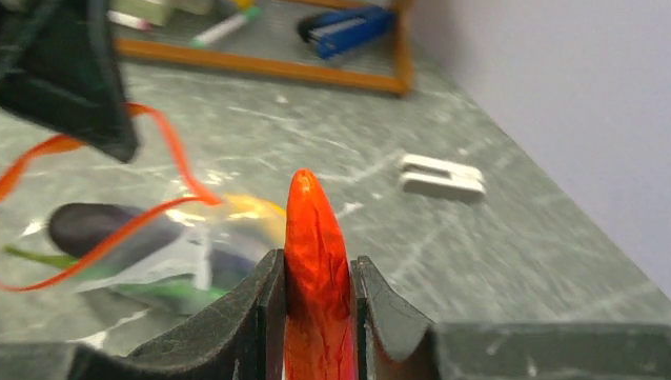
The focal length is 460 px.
> how far away is pixel (x=392, y=293) from pixel (x=62, y=102)
Use m.
0.217
> Under 0.4 metres from the camera, pixel (x=400, y=199)? (yes/no)
no
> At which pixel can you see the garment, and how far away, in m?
not in frame
> If you stretched a string from pixel (x=251, y=302) straight to the red-orange chili at pixel (x=313, y=262), how long would it be, in m?
0.033
